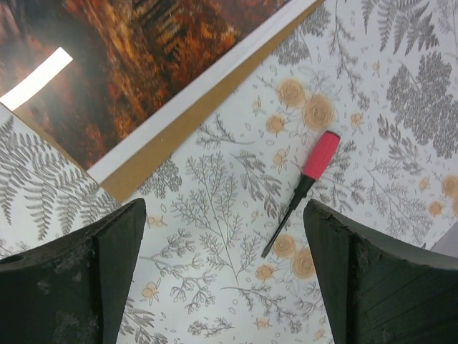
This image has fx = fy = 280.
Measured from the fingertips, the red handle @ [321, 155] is 19.3cm away.
